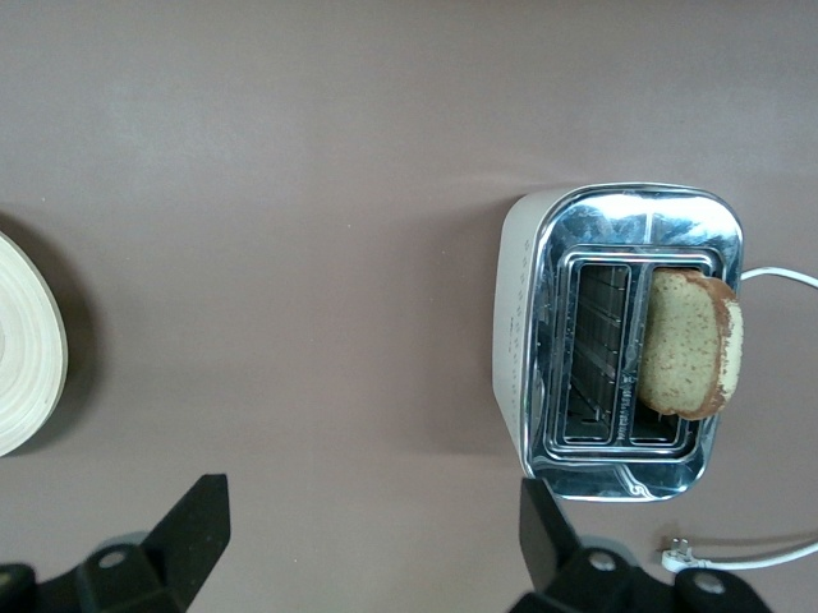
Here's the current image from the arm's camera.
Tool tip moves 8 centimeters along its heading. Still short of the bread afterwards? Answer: Yes
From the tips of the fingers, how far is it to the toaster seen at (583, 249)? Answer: 25.1 centimeters
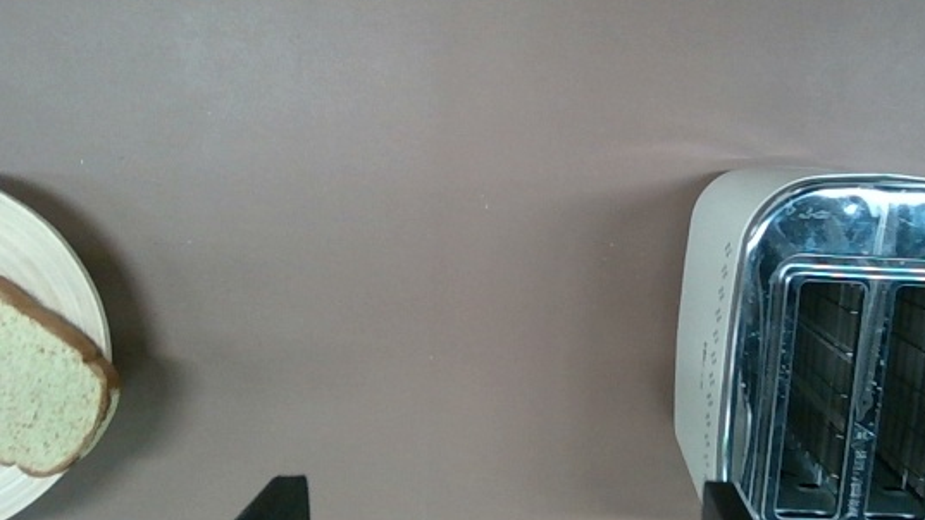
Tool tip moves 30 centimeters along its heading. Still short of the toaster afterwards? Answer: No
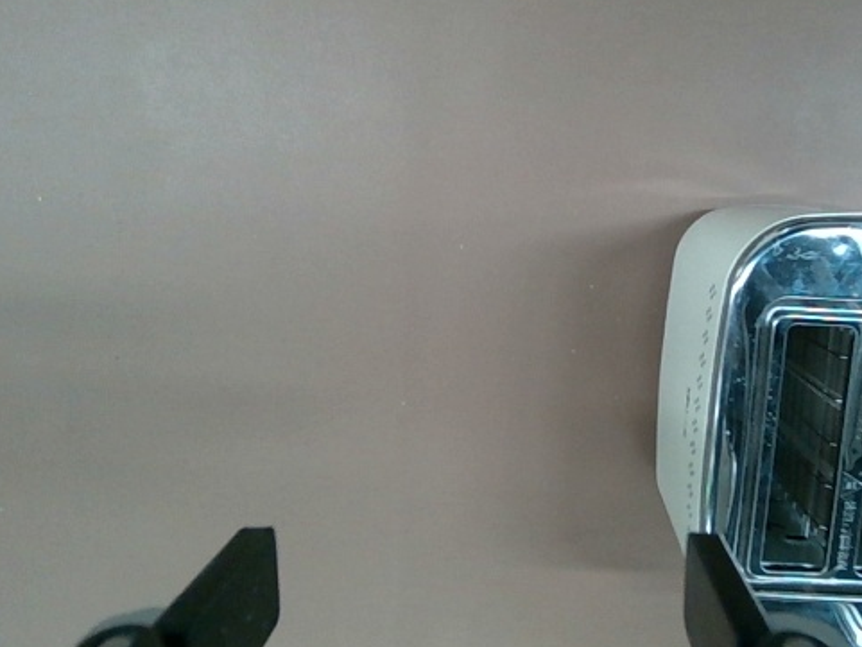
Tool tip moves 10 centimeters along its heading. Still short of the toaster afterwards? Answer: Yes
